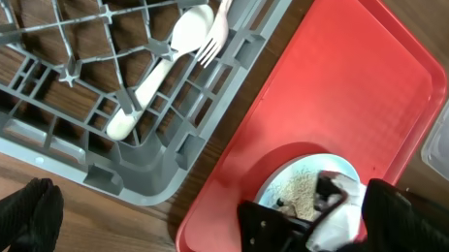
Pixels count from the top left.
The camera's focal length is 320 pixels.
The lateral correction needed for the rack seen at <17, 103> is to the left.
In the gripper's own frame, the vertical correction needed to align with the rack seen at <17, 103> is 6.7 centimetres down.
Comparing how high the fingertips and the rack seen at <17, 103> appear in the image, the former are lower.
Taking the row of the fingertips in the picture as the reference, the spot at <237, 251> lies below it.
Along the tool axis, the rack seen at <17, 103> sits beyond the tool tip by 17.4 centimetres.
